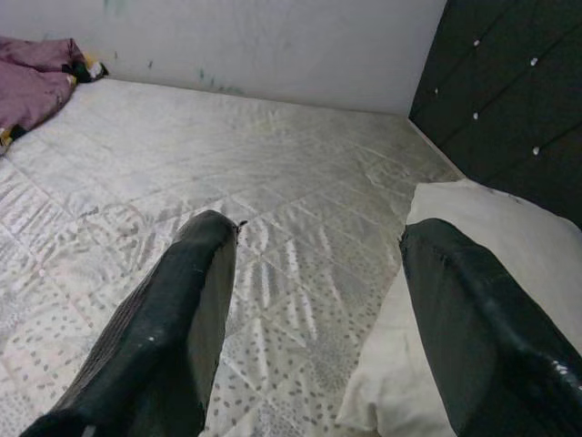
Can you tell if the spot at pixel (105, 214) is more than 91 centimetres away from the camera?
No.

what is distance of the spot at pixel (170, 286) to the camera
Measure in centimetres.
Looks like 6.4 centimetres.

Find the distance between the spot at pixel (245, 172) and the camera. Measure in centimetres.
Looks like 92.7 centimetres.

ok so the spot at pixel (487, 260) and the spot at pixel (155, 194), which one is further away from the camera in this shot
The spot at pixel (155, 194) is the farther one.

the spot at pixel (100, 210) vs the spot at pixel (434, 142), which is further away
The spot at pixel (434, 142), it's more distant.

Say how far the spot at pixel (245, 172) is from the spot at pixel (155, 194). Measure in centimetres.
Best guess: 23.3 centimetres.

